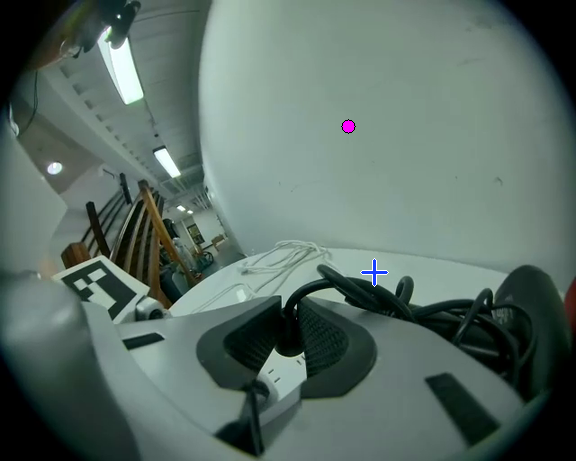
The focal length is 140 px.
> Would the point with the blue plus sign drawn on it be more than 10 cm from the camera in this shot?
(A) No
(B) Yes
B
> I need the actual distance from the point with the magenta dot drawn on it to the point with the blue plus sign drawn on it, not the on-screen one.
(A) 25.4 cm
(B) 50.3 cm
A
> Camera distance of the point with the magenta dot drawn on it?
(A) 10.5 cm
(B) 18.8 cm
B
